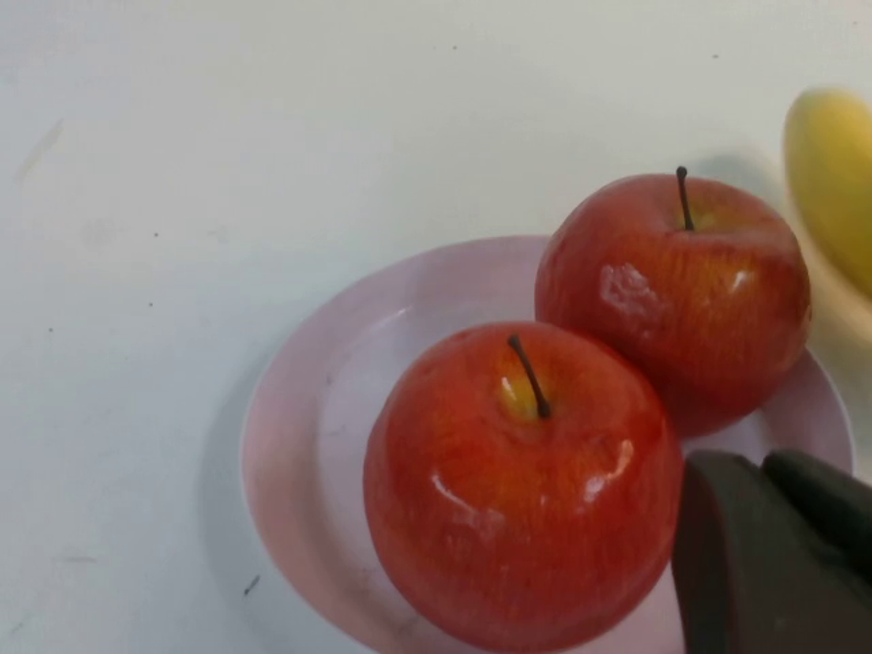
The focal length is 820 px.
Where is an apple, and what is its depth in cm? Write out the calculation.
Pixel: (683, 273)
Edge pixels: (582, 202), (787, 373)
Size in pixels = √((787 - 582)² + (373 - 202)²) = 267 px
Actual size ≈ 7.7 cm
Depth = focal length · actual size / size in pixels = 820 · 7.7 / 267 = 23.6 cm
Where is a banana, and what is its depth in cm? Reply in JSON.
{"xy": [827, 126], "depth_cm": 31.9}
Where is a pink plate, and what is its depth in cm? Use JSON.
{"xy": [322, 391], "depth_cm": 30.4}
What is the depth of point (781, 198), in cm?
37.3
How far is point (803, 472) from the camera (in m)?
0.103
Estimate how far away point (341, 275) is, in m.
0.365
